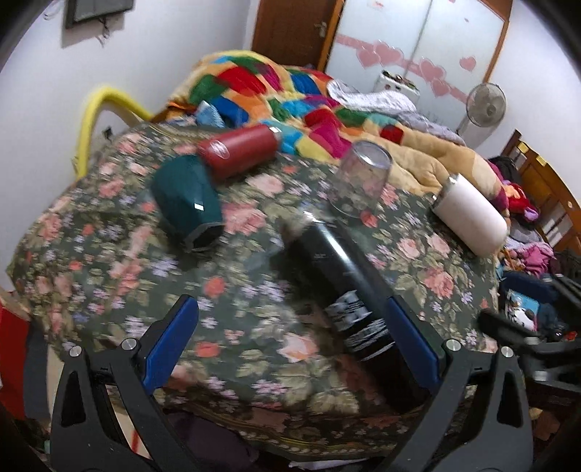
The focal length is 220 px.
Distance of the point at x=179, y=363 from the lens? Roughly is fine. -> 154 mm
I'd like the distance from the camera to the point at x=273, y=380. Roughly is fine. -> 162 mm
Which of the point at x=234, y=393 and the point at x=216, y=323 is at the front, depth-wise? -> the point at x=234, y=393
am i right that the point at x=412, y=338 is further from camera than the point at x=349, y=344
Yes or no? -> no
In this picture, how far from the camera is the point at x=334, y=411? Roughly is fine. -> 152 mm
